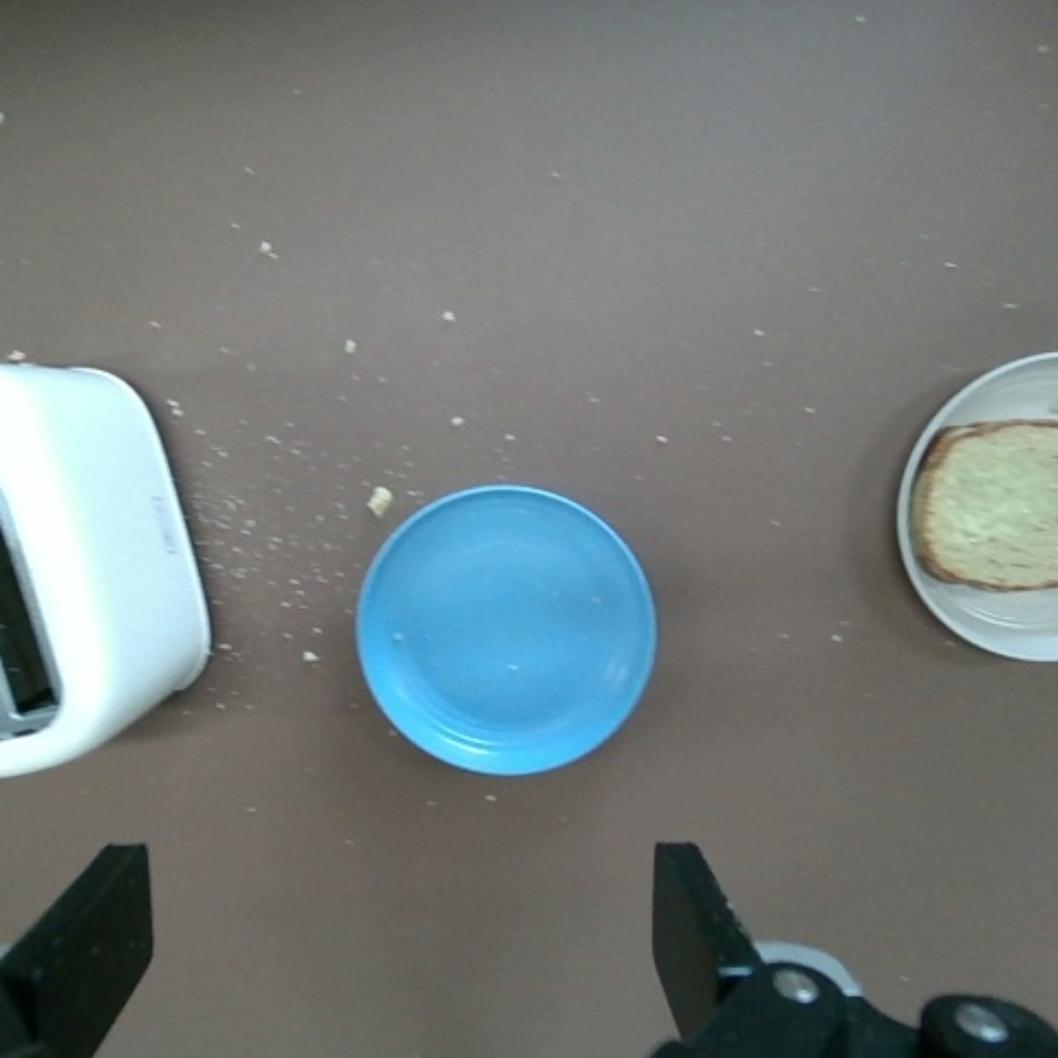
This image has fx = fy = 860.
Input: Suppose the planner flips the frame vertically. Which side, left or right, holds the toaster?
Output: left
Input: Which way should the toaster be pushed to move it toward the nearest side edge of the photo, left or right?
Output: left
